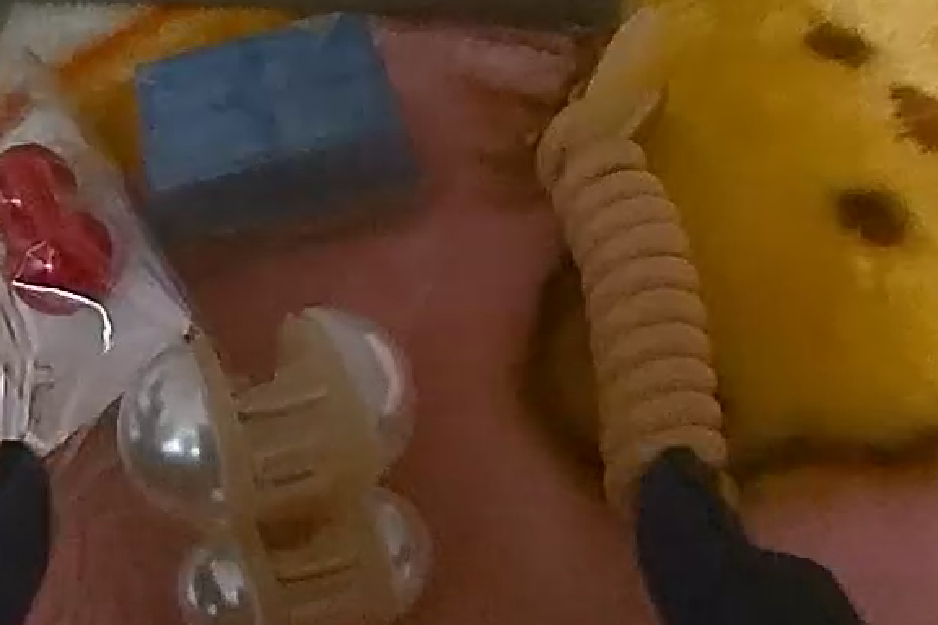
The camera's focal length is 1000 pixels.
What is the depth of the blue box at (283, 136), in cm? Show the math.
True size ≈ 4.3 cm
Edges: (136, 174), (401, 106)
Size in pixels = √((401 − 136)² + (174 − 106)²) = 274 px
Distance from the camera = focal length × true size / size in pixels = 1000 × 4.3 / 274 = 15.7 cm
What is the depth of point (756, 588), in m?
0.082
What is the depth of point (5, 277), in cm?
15.3
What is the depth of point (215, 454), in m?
0.114
